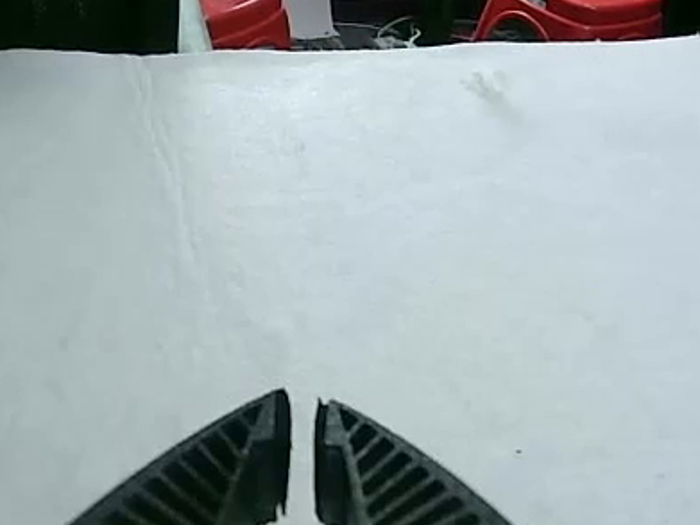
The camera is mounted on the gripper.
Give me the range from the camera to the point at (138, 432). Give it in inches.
Around 9.8 in.
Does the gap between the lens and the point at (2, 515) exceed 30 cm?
no
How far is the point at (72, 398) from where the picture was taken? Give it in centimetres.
I'd estimate 25.6 cm.
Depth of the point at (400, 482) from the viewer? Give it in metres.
About 0.105 m from the camera.
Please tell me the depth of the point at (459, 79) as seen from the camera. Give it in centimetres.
Close to 45.7 cm.
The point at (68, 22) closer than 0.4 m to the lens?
no
